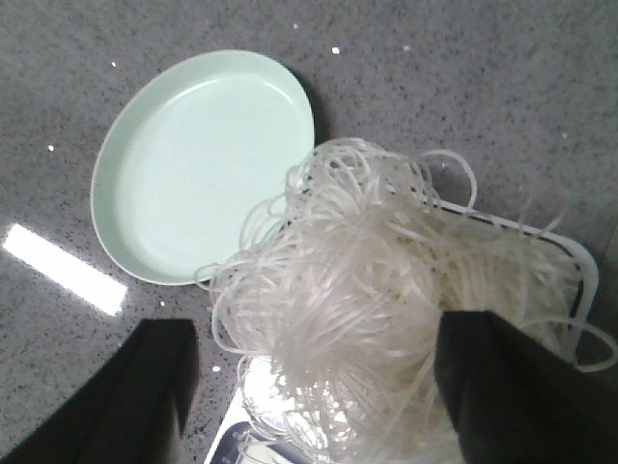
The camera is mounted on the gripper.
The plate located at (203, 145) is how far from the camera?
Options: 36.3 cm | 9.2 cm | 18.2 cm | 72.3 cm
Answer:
36.3 cm
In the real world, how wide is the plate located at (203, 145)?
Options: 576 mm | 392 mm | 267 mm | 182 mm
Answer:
182 mm
